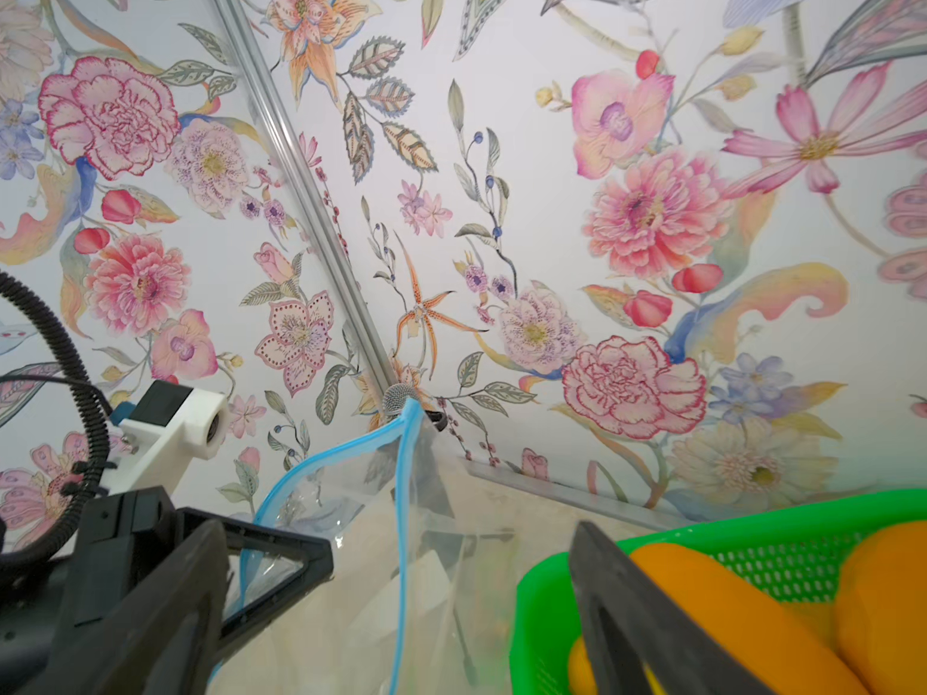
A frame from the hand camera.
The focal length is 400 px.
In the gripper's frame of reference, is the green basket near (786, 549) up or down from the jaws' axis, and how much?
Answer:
210 mm down
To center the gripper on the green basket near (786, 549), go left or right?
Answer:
right
